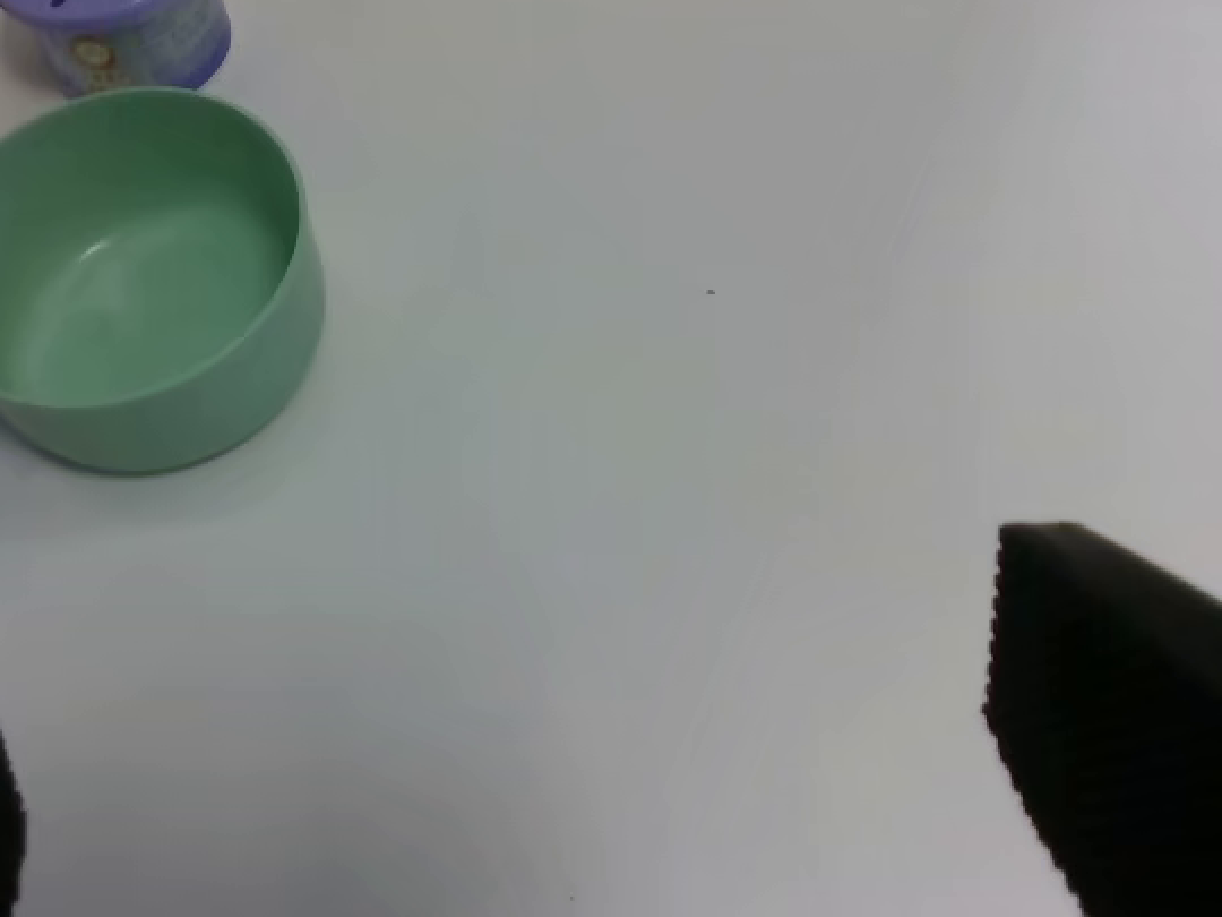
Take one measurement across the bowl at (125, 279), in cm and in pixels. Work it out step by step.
Real size ≈ 12.6 cm
Edges: (74, 103), (167, 472)
Size in pixels = √((167 - 74)² + (472 - 103)²) = 381 px
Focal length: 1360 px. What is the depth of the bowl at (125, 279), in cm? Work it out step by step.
Depth = focal length · real size / size in pixels = 1360 · 12.6 / 381 = 45.0 cm
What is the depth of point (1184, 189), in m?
0.457
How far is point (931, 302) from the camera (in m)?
0.441
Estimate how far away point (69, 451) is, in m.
0.422
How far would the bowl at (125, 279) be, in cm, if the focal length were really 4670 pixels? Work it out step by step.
Depth = focal length · real size / size in pixels = 4670 · 12.6 / 381 = 154.4 cm
